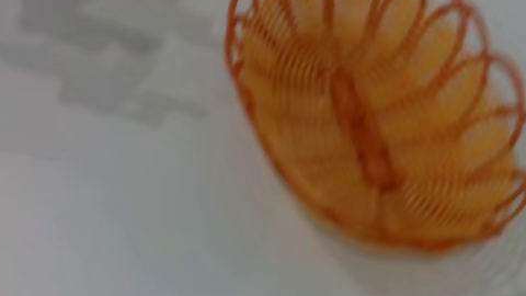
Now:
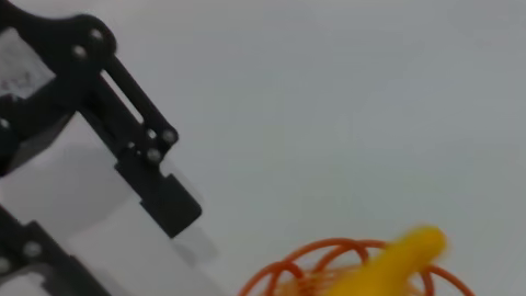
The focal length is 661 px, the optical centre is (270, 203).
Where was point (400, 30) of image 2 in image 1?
out of view
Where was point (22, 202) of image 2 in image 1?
[52, 4]
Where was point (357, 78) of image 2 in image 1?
out of view
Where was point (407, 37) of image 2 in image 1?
out of view
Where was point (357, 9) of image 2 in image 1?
out of view
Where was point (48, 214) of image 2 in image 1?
[75, 8]
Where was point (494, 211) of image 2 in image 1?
out of view
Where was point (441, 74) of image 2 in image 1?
out of view
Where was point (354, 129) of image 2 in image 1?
out of view
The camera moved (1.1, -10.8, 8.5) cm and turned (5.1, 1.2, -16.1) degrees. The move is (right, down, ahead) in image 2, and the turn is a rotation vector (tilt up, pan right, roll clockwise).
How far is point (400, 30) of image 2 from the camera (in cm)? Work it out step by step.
In image 1: out of view, so can't triangulate
Depth ≈ 40.7 cm
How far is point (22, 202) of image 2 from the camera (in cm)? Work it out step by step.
In image 1: (52, 4)
Lens distortion: small
With the camera's turn undone = (52, 4) rotated by (-5.1, -1.2, 16.1) degrees = (97, 12)
Shift in y = 12 − 202 = -190 px
Pixels from centre = 12 − 203 = -191 px
Depth = (focal length × move down − pixels from centre × move ahead) ÷ shift = (661 × (-10.8) − (-191) × 8.5) ÷ (-190) = (-7138.8 − (-1623.5)) ÷ (-190) = -5515.3 ÷ (-190) = 29.0 cm
